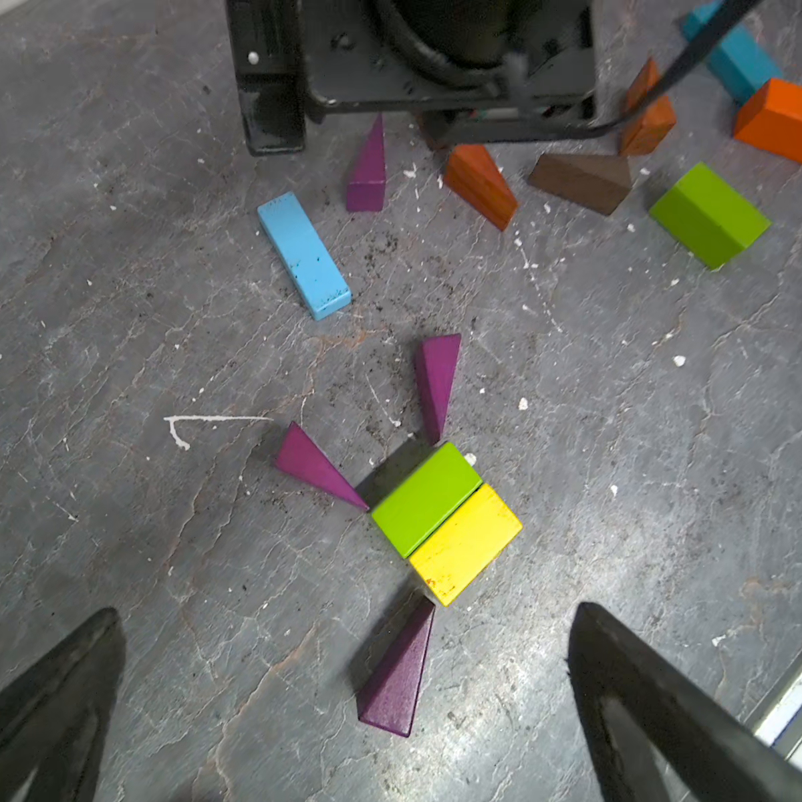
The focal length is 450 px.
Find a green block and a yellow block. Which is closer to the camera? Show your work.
Green block: pixel (702, 210), depth ≈ 29.6 cm
Yellow block: pixel (483, 524), depth ≈ 24.1 cm
Comparison: 24.1 < 29.6
Closer: yellow block
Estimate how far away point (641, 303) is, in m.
0.310
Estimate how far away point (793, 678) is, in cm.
25.0
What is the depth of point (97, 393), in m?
0.289
